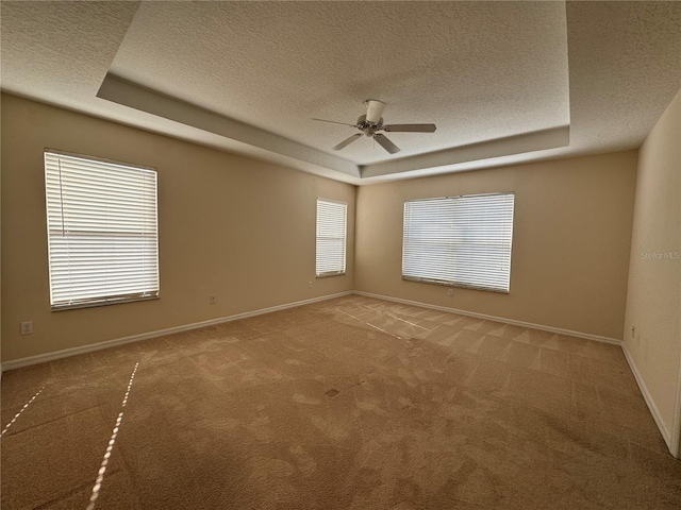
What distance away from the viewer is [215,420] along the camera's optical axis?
2053 mm

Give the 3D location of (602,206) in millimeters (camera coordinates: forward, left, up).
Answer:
(3727, -3444, 636)

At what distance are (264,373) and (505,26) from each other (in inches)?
131

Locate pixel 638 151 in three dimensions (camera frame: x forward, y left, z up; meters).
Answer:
(3.48, -3.66, 1.27)

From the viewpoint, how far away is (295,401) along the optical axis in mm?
2307

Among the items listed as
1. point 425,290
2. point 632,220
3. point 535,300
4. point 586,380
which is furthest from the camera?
point 425,290

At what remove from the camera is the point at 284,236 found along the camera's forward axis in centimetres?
505

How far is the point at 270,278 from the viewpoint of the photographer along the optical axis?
489 centimetres

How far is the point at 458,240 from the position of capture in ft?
16.5

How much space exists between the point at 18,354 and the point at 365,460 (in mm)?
3401

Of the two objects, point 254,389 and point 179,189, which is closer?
point 254,389

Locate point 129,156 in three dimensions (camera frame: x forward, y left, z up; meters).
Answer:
(3.30, 2.45, 1.14)

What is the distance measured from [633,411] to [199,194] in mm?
5020

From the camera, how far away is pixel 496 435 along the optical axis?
1.95 meters

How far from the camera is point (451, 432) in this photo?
1960 mm

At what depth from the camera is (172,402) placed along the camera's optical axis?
7.41 feet

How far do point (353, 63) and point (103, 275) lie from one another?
11.2 ft

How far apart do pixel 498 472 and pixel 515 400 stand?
3.07ft

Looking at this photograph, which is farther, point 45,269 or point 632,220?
point 632,220

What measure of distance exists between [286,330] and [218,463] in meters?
2.33

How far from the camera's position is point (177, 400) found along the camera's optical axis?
7.50 ft

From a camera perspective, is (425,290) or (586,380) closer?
(586,380)

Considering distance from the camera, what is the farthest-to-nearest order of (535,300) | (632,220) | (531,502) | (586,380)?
(535,300) > (632,220) > (586,380) > (531,502)
